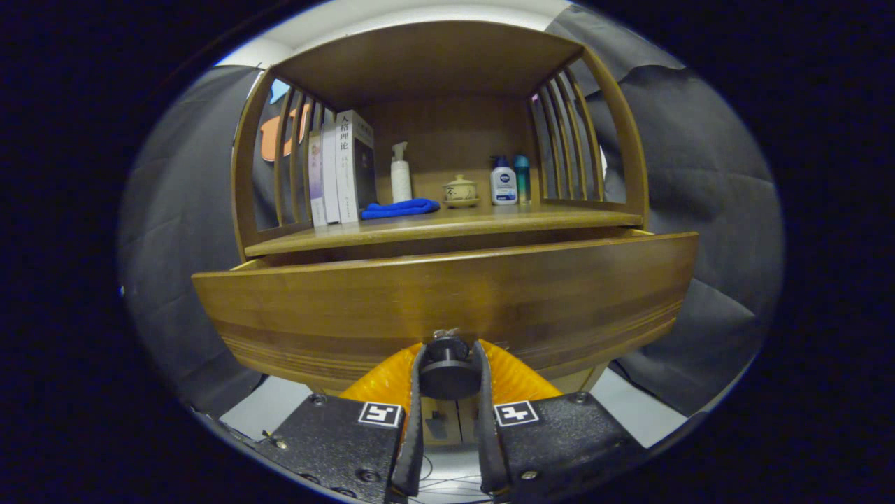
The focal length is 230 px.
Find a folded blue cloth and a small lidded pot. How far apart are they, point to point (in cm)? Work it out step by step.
Folded blue cloth: pixel (400, 208), depth ~ 40.4 cm
Small lidded pot: pixel (460, 190), depth ~ 46.2 cm
Offset across the image ~ 12.7 cm
Depth offset = 46.2 - 40.4 = 5.8 cm
Total distance = sqrt(offset across the image**2 + depth offset**2) = sqrt(12.7**2 + 5.8**2) = 14.0 cm
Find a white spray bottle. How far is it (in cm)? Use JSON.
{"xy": [401, 173], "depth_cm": 47.4}
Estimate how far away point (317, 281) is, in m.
0.133
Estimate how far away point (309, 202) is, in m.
0.381
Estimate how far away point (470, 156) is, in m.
0.507
